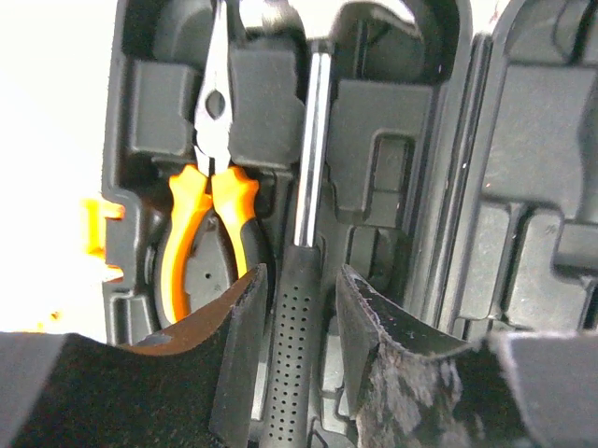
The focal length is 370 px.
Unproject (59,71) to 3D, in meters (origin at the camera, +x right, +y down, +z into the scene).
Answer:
(-0.130, -0.084, 0.193)

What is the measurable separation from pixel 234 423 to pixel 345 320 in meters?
0.047

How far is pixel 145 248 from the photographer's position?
169 mm

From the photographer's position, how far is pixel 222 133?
163 mm

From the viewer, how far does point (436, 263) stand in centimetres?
14.7

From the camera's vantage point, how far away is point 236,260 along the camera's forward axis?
16.9cm

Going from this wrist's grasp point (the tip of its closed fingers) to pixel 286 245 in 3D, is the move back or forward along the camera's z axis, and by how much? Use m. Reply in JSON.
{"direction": "forward", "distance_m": 0.028}

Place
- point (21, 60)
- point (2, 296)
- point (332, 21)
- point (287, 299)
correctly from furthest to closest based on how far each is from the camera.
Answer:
point (2, 296) → point (21, 60) → point (287, 299) → point (332, 21)

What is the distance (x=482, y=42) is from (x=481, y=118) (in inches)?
1.05

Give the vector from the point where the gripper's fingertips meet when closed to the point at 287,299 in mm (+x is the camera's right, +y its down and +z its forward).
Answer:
(-6, 13, 13)

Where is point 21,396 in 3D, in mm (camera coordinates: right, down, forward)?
(-24, 14, 31)

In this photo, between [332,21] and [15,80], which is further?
[15,80]

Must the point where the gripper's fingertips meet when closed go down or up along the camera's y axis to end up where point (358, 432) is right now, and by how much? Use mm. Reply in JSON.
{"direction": "down", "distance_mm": 34}

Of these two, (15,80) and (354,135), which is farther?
(15,80)

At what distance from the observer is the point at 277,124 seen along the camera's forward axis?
0.505 ft

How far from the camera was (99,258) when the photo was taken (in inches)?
8.07

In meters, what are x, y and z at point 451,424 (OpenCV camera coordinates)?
(0.018, 0.024, 0.044)

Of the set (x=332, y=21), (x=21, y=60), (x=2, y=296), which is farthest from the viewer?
(x=2, y=296)

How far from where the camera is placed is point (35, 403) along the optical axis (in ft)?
0.100

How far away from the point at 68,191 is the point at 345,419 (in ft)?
0.635

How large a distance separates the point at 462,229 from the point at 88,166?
194 millimetres

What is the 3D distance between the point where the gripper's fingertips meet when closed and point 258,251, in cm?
2.9

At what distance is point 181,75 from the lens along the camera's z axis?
15.7 cm

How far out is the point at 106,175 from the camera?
164 millimetres

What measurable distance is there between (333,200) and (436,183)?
46mm

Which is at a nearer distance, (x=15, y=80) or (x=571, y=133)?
(x=571, y=133)

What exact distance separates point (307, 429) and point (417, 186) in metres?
0.137
